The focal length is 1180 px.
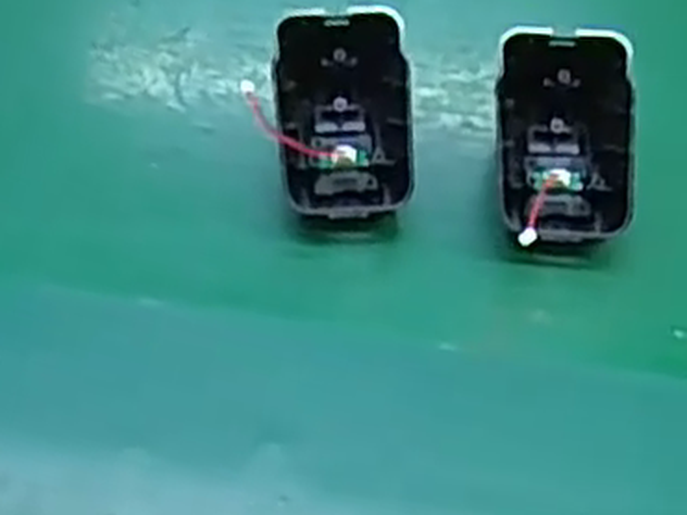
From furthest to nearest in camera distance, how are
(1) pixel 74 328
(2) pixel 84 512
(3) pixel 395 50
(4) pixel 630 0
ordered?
(4) pixel 630 0 → (3) pixel 395 50 → (1) pixel 74 328 → (2) pixel 84 512

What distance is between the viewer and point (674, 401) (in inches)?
13.93

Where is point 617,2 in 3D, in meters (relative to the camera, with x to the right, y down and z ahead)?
(0.236, -0.219, 1.021)

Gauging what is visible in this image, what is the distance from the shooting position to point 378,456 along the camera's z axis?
33.7 cm

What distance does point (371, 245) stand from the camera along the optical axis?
39.1 cm

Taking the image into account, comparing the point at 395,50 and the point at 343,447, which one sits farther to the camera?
the point at 395,50

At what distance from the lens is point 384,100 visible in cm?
40.1

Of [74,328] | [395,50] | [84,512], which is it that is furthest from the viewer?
[395,50]

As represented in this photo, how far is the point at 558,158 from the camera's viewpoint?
0.399 m

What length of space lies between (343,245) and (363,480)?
3.54 inches

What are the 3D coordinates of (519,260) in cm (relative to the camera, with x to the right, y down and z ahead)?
(5.7, 0.1, 38.7)

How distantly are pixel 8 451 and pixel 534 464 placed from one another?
0.150m

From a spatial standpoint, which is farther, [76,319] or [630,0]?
[630,0]

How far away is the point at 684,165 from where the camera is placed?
105.6cm

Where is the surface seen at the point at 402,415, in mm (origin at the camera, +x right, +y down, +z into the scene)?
(17, 46, 345)

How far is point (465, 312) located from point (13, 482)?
0.145m

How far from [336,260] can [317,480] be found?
8.3cm

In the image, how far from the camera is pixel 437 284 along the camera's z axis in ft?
1.249

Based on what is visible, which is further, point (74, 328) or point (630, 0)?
point (630, 0)

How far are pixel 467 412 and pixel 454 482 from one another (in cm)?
2.3

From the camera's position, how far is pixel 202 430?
1.119 feet

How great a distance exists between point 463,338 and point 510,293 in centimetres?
2.6

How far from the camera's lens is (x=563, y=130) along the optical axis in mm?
402
